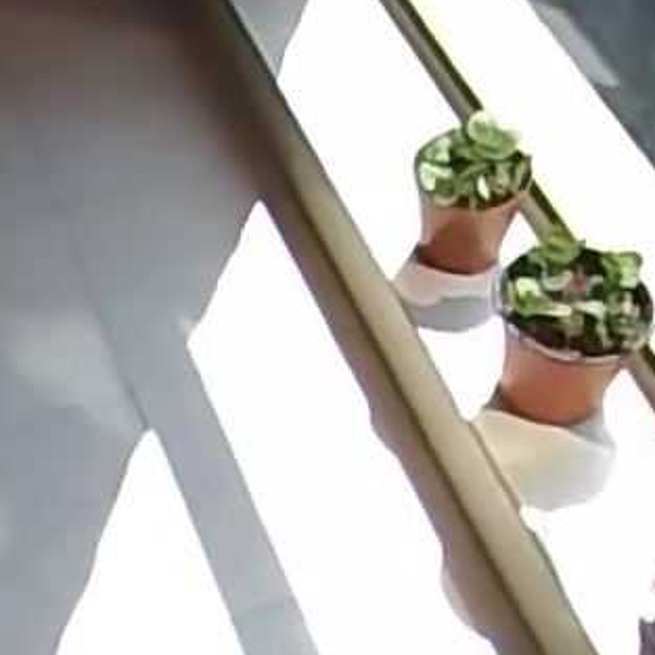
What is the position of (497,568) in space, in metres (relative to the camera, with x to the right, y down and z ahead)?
(0.161, 0.230, 1.361)

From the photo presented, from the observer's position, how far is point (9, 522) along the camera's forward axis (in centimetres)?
144.2

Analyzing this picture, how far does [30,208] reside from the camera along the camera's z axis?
1.748m

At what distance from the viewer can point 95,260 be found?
1.689 meters

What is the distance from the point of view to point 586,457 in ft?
4.451

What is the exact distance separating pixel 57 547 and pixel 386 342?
1.321 ft

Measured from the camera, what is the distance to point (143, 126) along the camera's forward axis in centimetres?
182.6

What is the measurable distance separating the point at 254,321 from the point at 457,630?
0.430 m

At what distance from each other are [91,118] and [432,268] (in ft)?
1.886

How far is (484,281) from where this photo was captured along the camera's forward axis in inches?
59.20

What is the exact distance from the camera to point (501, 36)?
184.2 cm

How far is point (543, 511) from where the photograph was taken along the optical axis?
52.87 inches

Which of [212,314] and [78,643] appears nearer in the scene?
[78,643]

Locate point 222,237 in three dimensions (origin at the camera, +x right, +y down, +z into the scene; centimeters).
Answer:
(-12.7, -10.9, 171.8)

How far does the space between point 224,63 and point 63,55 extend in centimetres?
27.1

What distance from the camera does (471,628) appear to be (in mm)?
1381

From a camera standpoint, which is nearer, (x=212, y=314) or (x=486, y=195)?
(x=486, y=195)

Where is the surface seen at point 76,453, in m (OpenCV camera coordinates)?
(-0.269, 0.135, 1.512)

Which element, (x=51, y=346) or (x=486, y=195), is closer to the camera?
(x=486, y=195)

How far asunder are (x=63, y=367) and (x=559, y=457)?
0.567 metres

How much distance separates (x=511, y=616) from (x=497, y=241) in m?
0.387
